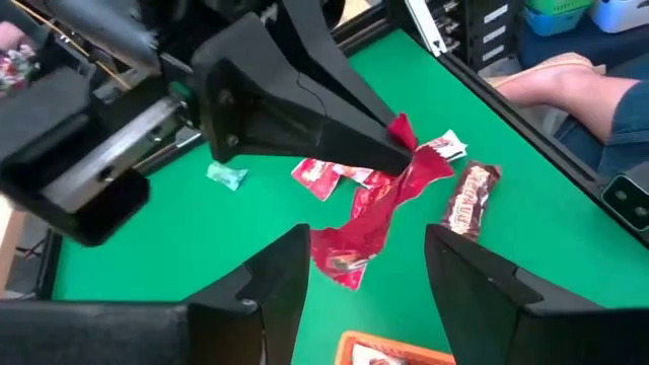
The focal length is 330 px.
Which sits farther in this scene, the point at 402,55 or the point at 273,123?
the point at 402,55

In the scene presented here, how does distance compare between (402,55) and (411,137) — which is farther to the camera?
(402,55)

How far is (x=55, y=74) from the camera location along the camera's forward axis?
9.1 cm

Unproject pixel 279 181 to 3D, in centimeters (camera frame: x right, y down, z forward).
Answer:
(-7.0, -0.6, 47.7)

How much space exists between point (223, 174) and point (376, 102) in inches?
17.33

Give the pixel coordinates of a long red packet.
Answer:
(377,207)

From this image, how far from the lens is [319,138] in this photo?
5.01 inches

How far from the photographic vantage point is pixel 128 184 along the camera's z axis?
12.8cm

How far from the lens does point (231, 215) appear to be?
479mm

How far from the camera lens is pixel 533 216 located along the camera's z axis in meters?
0.33

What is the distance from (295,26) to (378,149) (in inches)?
2.21

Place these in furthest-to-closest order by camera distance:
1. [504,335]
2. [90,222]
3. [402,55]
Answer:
[402,55]
[90,222]
[504,335]

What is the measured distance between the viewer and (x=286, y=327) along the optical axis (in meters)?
0.08

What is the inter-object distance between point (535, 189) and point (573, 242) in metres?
0.06

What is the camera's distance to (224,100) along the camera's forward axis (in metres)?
0.11

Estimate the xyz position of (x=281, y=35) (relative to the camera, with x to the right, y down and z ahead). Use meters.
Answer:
(-0.018, -0.059, 0.129)

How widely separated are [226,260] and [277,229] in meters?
0.08

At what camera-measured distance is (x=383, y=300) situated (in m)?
0.34
